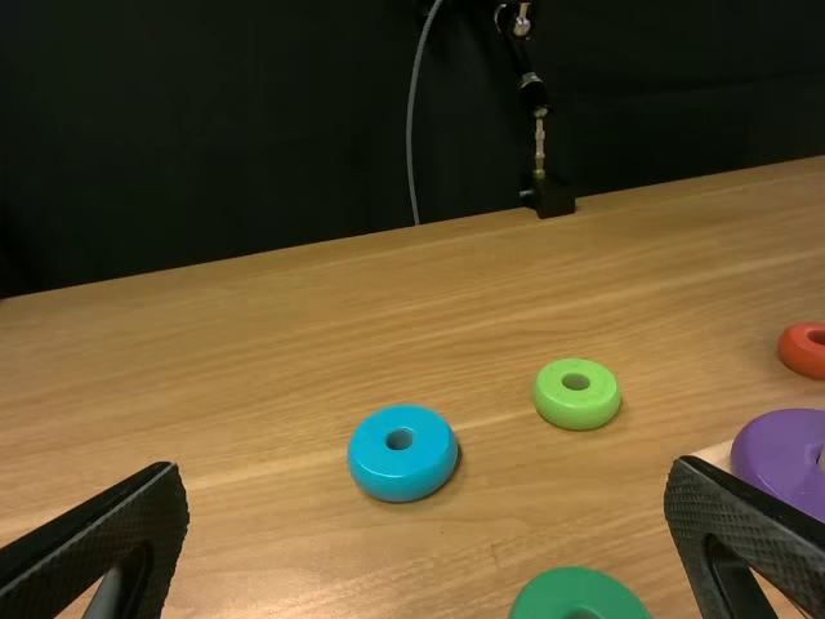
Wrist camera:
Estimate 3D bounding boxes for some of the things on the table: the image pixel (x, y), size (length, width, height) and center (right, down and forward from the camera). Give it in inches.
- blue ring: [398, 453], [2.3, 2.1, 0.8], [-0.2, 3.3, 11.3] in
- light green ring: [592, 408], [1.9, 1.8, 0.8], [3.9, 2.2, 12.3] in

